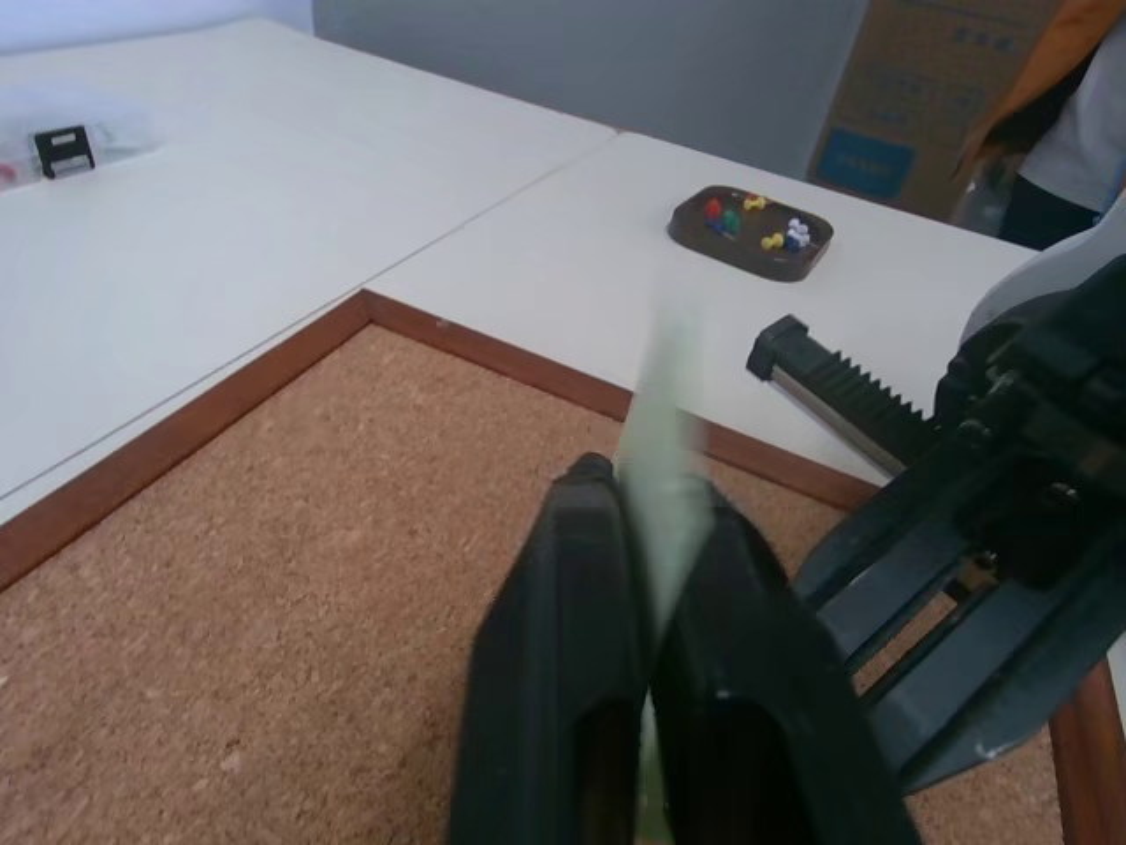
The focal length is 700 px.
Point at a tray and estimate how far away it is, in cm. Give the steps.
Position in the image: (695, 238)
Edge pixels: (678, 206), (820, 257)
Size in pixels = √((820 - 678)² + (257 - 206)²) = 151 px
Physical size ≈ 8.4 cm
Distance from the camera = focal length × physical size / size in pixels = 700 × 8.4 / 151 = 38.9 cm
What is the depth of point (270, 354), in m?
0.253
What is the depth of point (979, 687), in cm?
9.0
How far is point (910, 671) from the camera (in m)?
0.093
